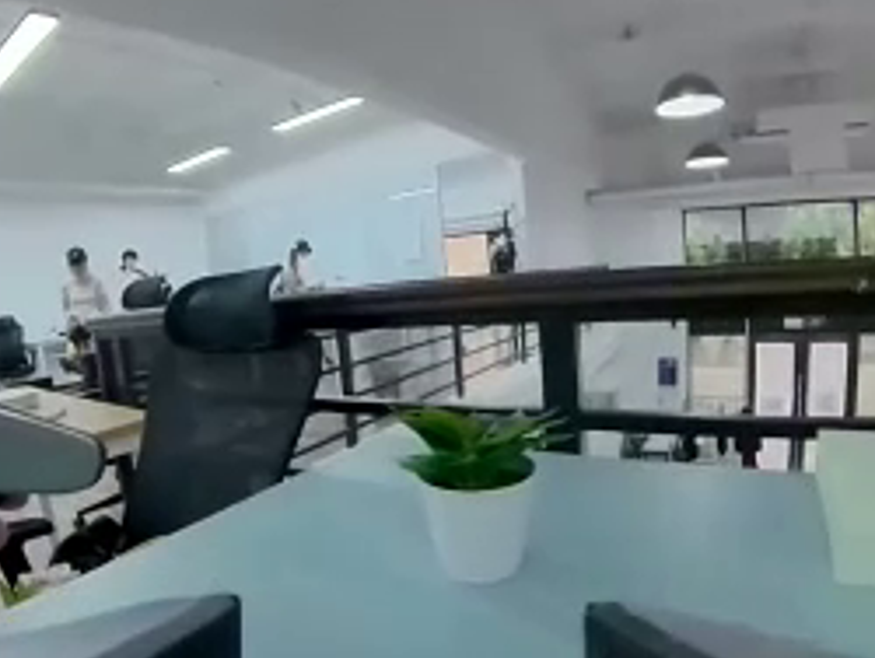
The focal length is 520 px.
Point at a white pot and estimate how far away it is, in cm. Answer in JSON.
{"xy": [481, 533], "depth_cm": 42.9}
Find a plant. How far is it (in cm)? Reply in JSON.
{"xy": [474, 453], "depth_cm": 44.6}
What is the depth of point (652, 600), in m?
0.39
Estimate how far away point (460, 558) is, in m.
0.44
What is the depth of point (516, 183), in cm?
532.8
